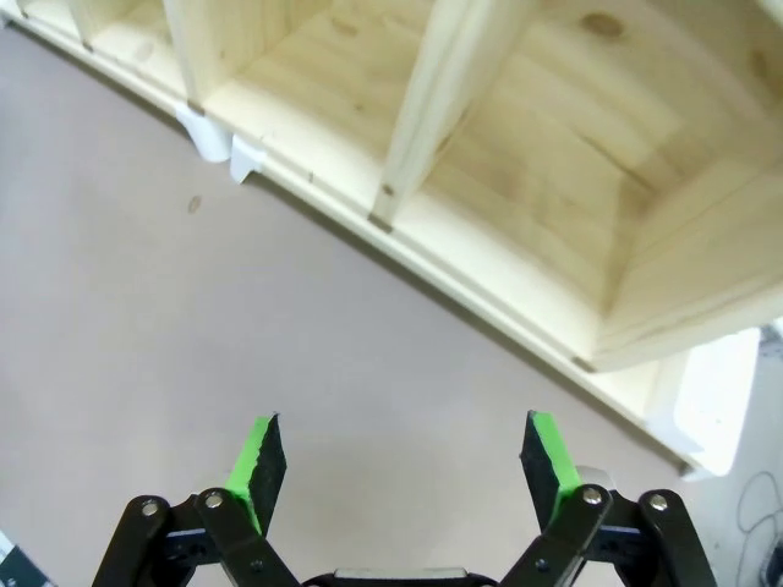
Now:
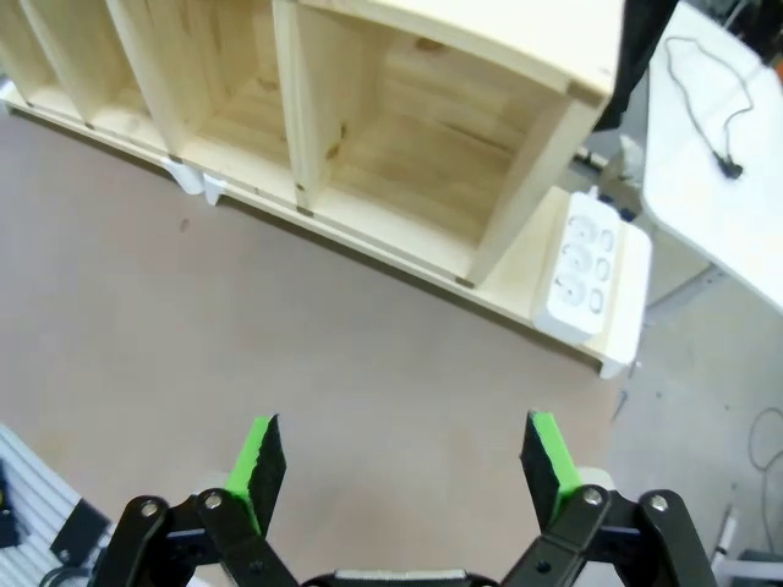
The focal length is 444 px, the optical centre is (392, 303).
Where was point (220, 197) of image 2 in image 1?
[252, 174]
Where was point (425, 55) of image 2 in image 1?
[588, 38]
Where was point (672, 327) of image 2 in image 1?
hidden
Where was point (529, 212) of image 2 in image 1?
[746, 326]
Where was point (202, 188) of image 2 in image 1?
[227, 157]
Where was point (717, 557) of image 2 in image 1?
out of view
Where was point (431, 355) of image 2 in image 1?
[512, 443]
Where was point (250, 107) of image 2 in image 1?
[314, 52]
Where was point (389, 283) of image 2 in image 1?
[473, 337]
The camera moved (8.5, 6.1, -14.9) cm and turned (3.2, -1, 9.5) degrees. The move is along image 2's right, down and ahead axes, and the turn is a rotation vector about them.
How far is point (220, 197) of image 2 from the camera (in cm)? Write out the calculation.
Same point in image 1: (252, 174)
Lens distortion: too large to triangulate
Estimated depth ≈ 53.7 cm
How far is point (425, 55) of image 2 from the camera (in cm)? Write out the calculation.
Same point in image 1: (588, 38)
Lens distortion: too large to triangulate
Estimated depth ≈ 43.2 cm
